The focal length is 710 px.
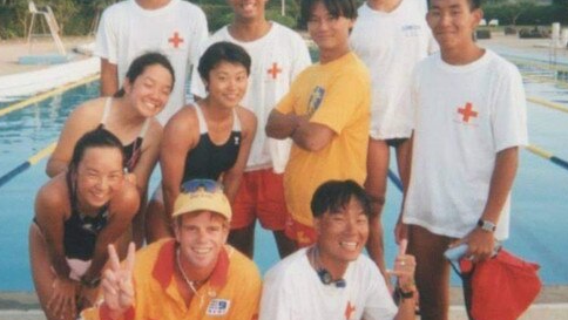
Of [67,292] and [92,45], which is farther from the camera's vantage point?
[92,45]

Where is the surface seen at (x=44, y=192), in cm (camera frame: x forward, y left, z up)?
(285, 97, -13)

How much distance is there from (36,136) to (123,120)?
23.5ft

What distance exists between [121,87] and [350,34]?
125cm

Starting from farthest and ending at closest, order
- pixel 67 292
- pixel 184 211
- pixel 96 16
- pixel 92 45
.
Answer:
pixel 96 16 → pixel 92 45 → pixel 67 292 → pixel 184 211

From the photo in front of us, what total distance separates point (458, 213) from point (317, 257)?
64 cm

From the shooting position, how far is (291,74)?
3.63 meters

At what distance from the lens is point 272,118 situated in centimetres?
316

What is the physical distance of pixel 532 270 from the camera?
272cm

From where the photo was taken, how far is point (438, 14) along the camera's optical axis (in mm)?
2798

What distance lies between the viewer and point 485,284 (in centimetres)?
272

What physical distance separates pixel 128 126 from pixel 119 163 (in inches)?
17.9

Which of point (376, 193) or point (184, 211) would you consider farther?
point (376, 193)

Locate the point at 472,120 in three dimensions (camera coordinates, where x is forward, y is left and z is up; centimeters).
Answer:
(276, -72, 15)

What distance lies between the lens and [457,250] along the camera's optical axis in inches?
107

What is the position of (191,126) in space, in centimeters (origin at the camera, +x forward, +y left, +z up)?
(314, 41, 15)

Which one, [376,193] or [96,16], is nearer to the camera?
[376,193]

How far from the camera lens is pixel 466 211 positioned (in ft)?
9.39

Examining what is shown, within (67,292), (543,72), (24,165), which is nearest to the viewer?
(67,292)

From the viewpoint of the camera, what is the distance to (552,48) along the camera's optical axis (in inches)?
996

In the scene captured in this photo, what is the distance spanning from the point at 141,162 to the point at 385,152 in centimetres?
121

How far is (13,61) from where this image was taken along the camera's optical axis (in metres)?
21.1

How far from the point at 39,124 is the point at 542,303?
29.3 feet
